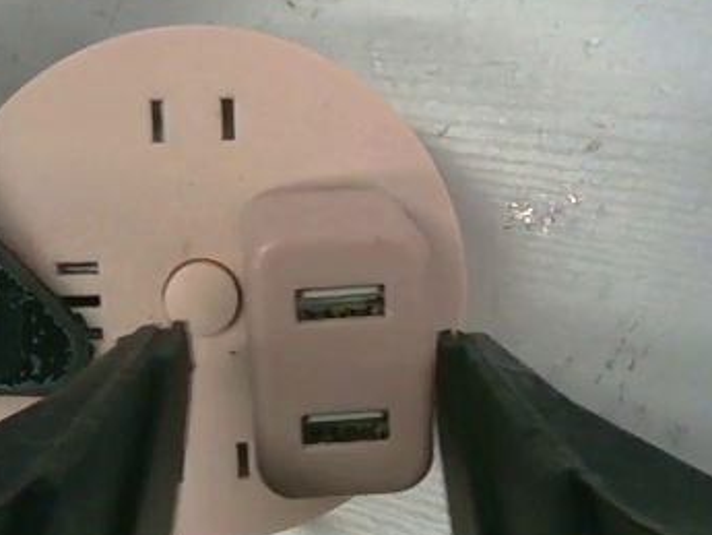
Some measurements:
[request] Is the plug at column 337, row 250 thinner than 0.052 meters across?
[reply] yep
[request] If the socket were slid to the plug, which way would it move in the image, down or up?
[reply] down
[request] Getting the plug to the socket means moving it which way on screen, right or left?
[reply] left
